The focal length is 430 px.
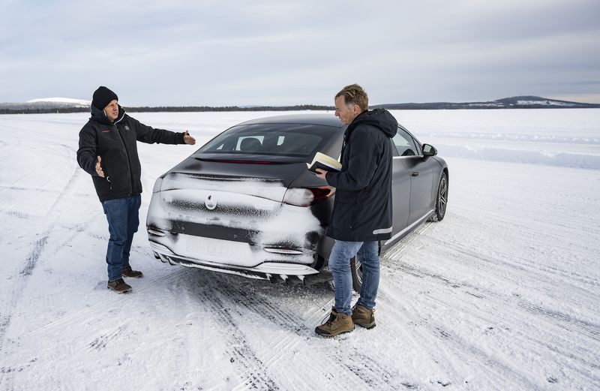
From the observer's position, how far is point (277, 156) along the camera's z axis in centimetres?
354

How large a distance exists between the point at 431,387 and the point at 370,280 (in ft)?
2.87

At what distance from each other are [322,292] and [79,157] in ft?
7.48

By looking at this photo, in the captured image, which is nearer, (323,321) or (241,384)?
(241,384)

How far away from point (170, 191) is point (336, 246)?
1403 mm

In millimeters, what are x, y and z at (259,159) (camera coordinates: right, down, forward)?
(-320, -287, 3457)

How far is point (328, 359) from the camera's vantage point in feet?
8.95

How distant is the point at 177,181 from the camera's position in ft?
11.2

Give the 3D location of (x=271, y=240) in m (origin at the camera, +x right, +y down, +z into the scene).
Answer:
(-0.20, 0.32, 3.05)

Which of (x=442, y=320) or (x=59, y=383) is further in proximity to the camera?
(x=442, y=320)

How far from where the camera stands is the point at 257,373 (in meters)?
2.55

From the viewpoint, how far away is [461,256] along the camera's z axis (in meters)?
4.57

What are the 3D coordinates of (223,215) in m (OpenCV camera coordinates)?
(-0.55, 0.14, 3.16)

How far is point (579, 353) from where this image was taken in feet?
9.08

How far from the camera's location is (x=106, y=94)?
3553 millimetres

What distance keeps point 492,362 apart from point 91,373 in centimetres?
243

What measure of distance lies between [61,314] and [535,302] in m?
3.73

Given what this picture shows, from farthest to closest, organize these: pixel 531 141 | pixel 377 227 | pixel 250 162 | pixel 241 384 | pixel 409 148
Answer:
pixel 531 141, pixel 409 148, pixel 250 162, pixel 377 227, pixel 241 384

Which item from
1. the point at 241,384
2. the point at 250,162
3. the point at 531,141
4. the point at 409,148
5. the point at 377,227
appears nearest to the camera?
the point at 241,384

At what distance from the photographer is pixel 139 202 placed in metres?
4.02

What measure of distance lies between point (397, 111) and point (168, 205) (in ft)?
217

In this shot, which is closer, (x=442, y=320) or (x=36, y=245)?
(x=442, y=320)

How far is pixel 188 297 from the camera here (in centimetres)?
363
